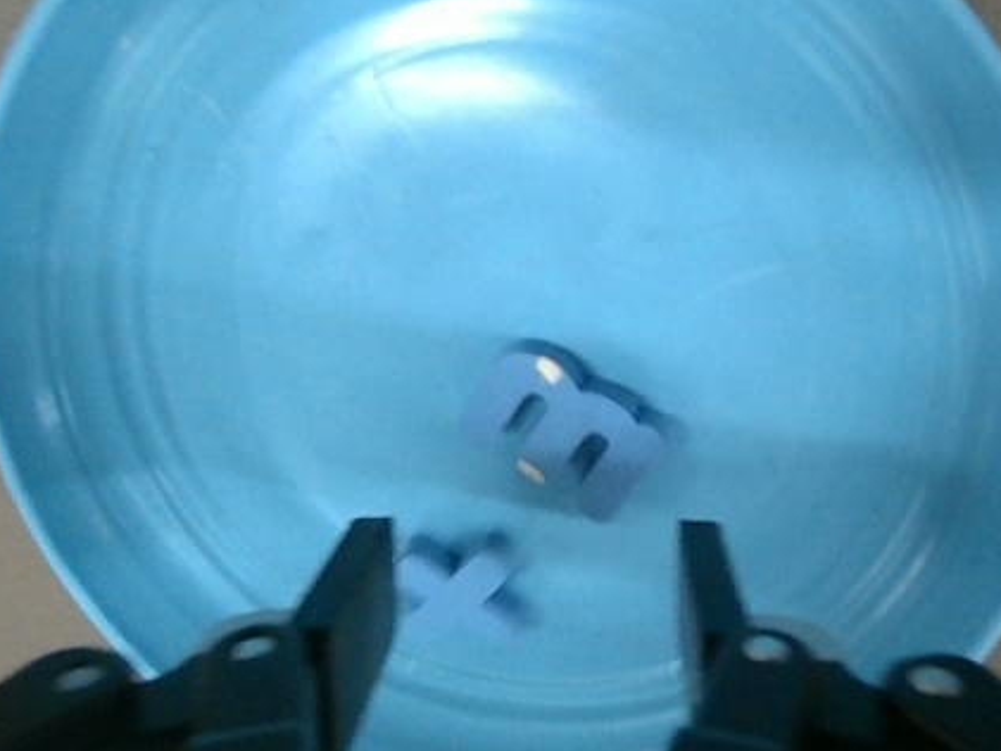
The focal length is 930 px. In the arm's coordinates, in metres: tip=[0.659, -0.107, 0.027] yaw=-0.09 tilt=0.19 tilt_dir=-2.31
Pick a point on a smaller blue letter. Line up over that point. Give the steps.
Smaller blue letter: at (462, 576)
Spot straight below the gripper: (555, 520)
Error right in the picture: about -0.020 m
Error up in the picture: about -0.013 m
Picture right, in the arm's axes = (cos(yaw), sin(yaw)) = (cos(-0.09), sin(-0.09)) = (0.996, -0.090)
Picture up, in the arm's axes = (-sin(yaw), cos(yaw)) = (0.090, 0.996)
Move = error right * picture right + error up * picture up = -0.020 * (0.996, -0.090) + (-0.013) * (0.090, 0.996) = (-0.021, -0.011) m
Goal = tip + move = (0.659, -0.107) + (-0.021, -0.011) = (0.638, -0.118) m
Distance to move = sqrt((-0.021)^2 + (-0.011)^2) = 0.024 m
Lined up to begin with (within 0.02 m)? 0.024 >= 0.02, so no
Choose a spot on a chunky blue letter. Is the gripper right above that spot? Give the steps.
Chunky blue letter: at (564, 428)
Spot straight below the gripper: (555, 520)
Error right in the picture: about 0.004 m
Error up in the picture: about 0.024 m
Picture right, in the arm's axes = (cos(yaw), sin(yaw)) = (cos(-0.09), sin(-0.09)) = (0.996, -0.090)
Picture up, in the arm's axes = (-sin(yaw), cos(yaw)) = (0.090, 0.996)
Move = error right * picture right + error up * picture up = 0.004 * (0.996, -0.090) + 0.024 * (0.090, 0.996) = (0.006, 0.024) m
Goal = tip + move = (0.659, -0.107) + (0.006, 0.024) = (0.665, -0.083) m
Distance to move = sqrt(0.006^2 + 0.024^2) = 0.025 m
Lined up (within 0.02 m)? 0.025 >= 0.02, so no
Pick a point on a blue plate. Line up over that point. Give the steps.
Blue plate: at (250, 101)
Spot straight below the gripper: (555, 520)
Error right in the picture: about -0.055 m
Error up in the picture: about 0.087 m
Picture right, in the arm's axes = (cos(yaw), sin(yaw)) = (cos(-0.09), sin(-0.09)) = (0.996, -0.090)
Picture up, in the arm's axes = (-sin(yaw), cos(yaw)) = (0.090, 0.996)
Move = error right * picture right + error up * picture up = -0.055 * (0.996, -0.090) + 0.087 * (0.090, 0.996) = (-0.047, 0.092) m
Goal = tip + move = (0.659, -0.107) + (-0.047, 0.092) = (0.612, -0.015) m
Distance to move = sqrt((-0.047)^2 + 0.092^2) = 0.103 m
Lined up to begin with (within 0.02 m)? 0.103 >= 0.02, so no
